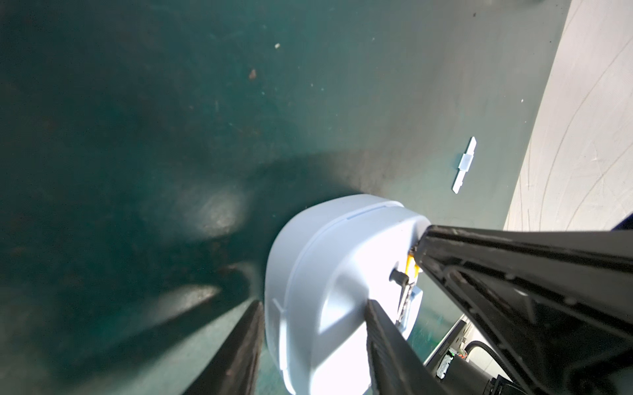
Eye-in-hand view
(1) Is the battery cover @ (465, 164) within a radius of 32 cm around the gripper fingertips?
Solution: yes
